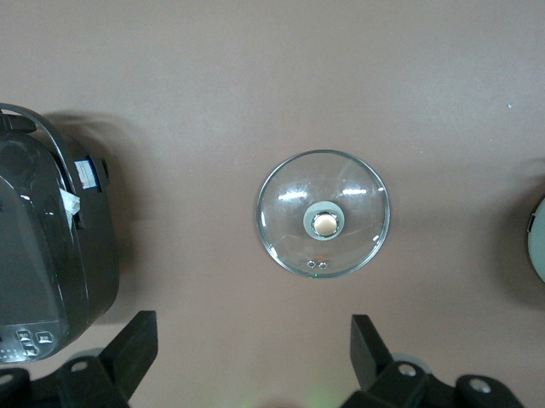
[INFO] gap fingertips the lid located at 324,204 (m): 0.423
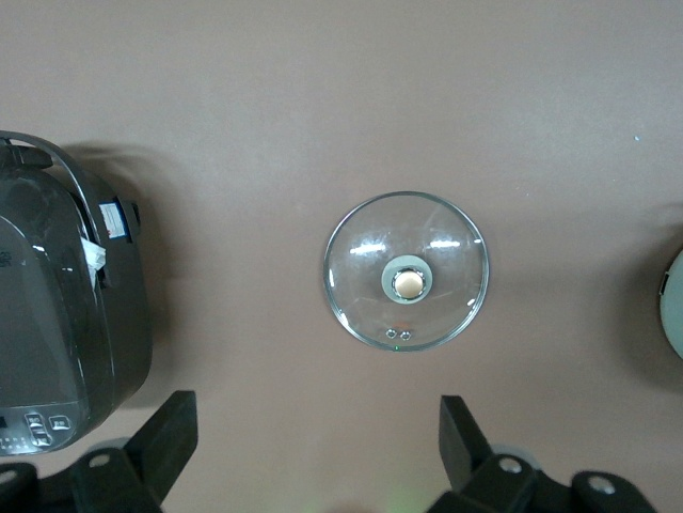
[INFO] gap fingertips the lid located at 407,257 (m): 0.433
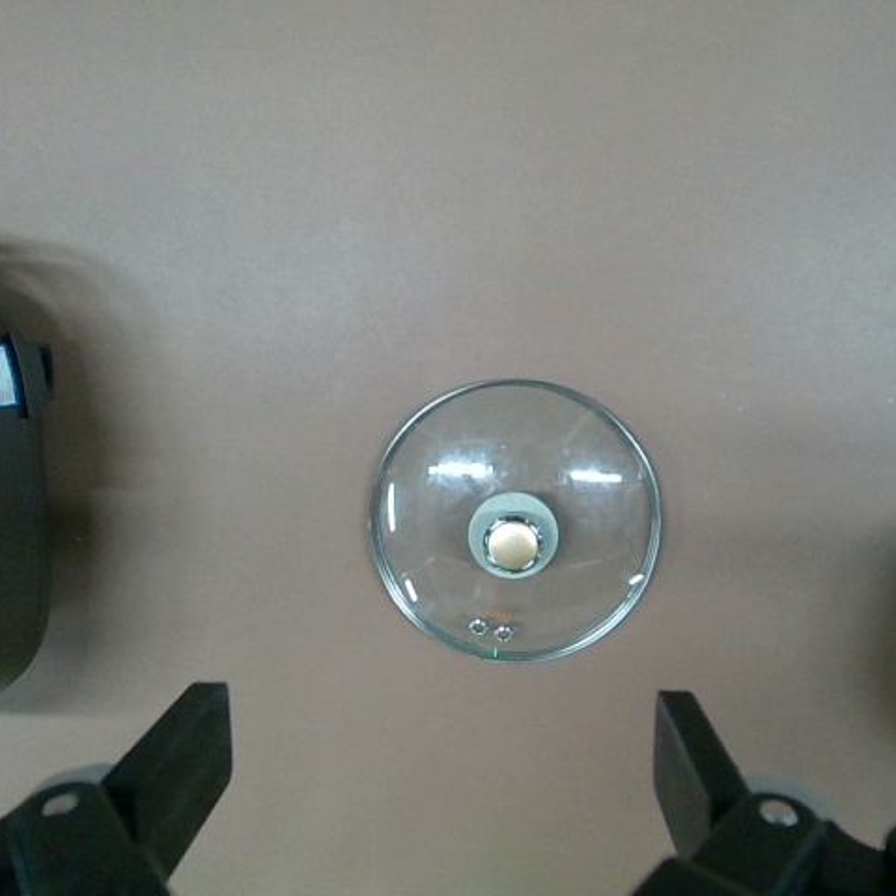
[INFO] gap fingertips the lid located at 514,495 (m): 0.410
